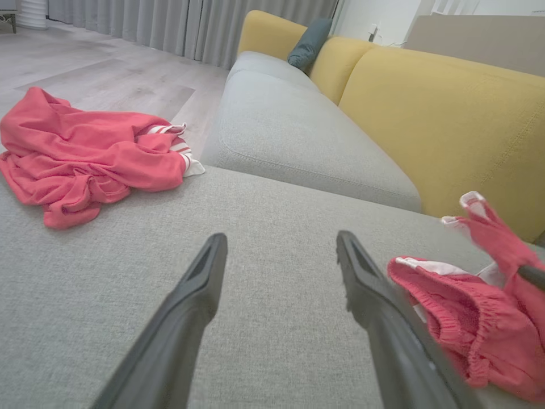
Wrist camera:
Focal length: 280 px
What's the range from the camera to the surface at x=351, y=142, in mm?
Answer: Approximately 796 millimeters.
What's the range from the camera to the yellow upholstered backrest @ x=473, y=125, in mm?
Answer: Approximately 664 millimeters.
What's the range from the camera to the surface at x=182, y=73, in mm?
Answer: Approximately 2614 millimeters.
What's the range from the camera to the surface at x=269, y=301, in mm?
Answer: Approximately 231 millimeters.
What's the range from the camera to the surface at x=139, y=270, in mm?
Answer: Approximately 225 millimeters.
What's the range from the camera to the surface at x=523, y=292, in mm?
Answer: Approximately 217 millimeters.
